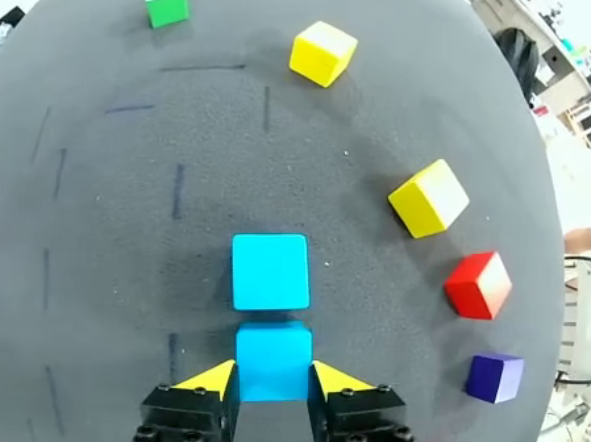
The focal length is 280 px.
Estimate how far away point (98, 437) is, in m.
0.116
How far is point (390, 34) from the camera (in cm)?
17.6
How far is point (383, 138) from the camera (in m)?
0.157
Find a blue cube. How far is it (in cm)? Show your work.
Position in the image: (274, 359)
Edges: (237, 362), (311, 362)
Apparent size = 311 - 237 = 74 px
Physical size ≈ 2.9 cm
Distance = focal length × physical size / apparent size = 280 × 2.9 / 74 = 11.0 cm
